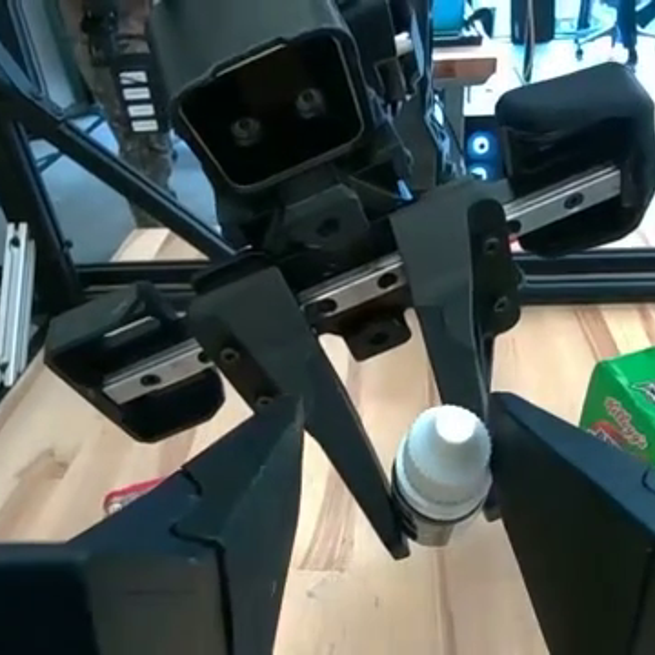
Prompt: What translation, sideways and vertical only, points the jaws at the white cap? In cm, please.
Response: Right: 0.6 cm / down: 0.0 cm.

